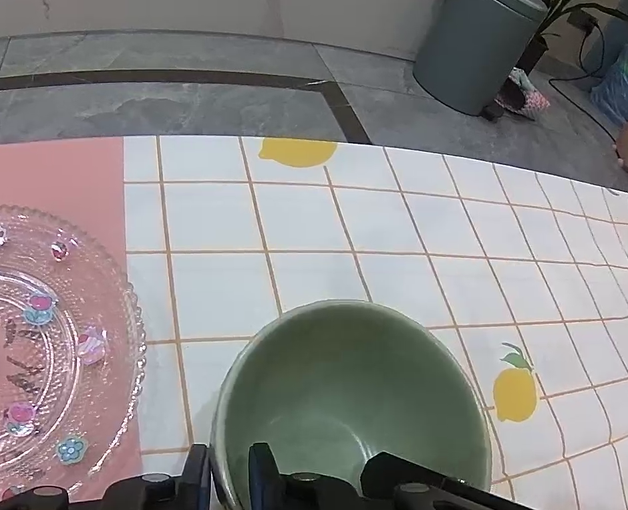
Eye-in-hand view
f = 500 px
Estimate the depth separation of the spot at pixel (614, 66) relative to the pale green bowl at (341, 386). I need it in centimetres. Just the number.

160.6

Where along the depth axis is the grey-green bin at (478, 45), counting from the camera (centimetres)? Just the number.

116.3

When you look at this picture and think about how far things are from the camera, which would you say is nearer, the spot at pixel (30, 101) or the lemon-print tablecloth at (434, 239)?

lemon-print tablecloth at (434, 239)

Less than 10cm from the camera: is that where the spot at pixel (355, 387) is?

no

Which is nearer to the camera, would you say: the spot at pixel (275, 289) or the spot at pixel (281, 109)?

spot at pixel (275, 289)

